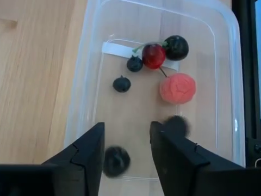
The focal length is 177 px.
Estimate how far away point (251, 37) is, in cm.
21.1
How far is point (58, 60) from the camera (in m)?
0.16
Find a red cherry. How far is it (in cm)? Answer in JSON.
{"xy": [154, 55], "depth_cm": 16.0}
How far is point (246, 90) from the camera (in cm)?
19.9
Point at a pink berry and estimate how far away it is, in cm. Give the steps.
Position in the image: (177, 89)
Edge pixels: (159, 89), (195, 89)
Apparent size = 195 - 159 = 36 px
Actual size ≈ 3.3 cm
Depth = focal length · actual size / apparent size = 177 · 3.3 / 36 = 16.2 cm
